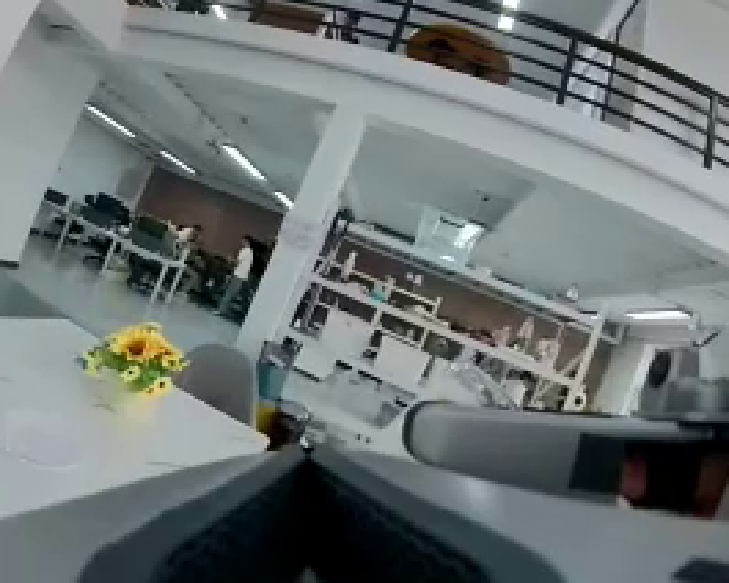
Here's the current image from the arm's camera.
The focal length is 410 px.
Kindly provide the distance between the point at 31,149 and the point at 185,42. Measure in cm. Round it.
Roughly 229cm.

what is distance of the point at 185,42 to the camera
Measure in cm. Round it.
Roughly 279cm.

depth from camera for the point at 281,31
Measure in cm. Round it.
Roughly 264cm.

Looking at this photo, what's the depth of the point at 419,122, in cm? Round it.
Roughly 264cm.

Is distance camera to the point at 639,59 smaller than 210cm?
Nope.

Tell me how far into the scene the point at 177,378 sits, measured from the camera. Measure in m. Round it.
Roughly 1.36m.

